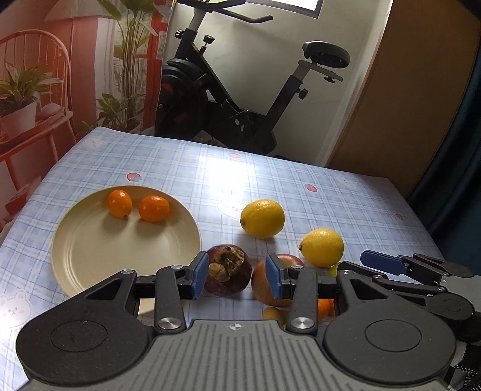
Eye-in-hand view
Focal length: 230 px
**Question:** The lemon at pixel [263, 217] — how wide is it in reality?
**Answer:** About 6.1 cm

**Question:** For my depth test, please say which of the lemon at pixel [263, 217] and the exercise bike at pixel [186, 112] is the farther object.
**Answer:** The exercise bike

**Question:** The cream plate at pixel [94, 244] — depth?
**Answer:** About 24.1 cm

